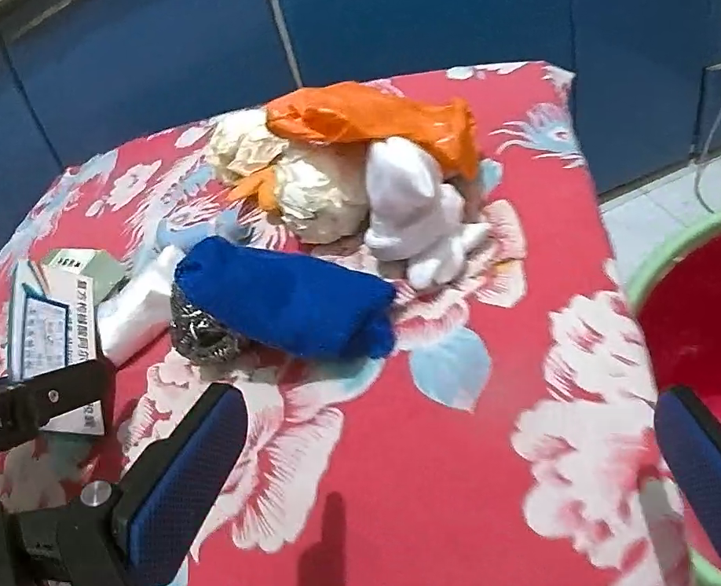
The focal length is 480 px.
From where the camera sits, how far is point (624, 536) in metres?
0.123

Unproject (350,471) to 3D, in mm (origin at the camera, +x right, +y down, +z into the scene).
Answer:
(-6, 67, 173)

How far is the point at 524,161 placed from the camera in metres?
0.267

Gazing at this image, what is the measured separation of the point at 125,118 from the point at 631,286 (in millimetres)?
657

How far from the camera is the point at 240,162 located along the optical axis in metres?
0.313

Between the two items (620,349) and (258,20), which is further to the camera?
(258,20)

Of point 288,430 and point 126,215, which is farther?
point 126,215

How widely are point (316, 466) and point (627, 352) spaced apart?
0.421 feet

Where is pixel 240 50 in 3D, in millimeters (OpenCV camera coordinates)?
(-177, -321, 587)

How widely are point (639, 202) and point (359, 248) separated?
3.120 ft

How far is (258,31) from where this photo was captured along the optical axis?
0.574m

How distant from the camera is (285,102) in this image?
0.225 metres

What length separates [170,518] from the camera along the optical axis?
7.8 cm

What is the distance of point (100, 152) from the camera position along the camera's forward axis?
61.9 cm

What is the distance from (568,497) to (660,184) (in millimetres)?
1093

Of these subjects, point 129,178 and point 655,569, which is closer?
point 655,569

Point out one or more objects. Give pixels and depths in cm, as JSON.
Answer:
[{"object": "blue cloth", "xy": [294, 302], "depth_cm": 18.9}]

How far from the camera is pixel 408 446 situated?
17.3 centimetres
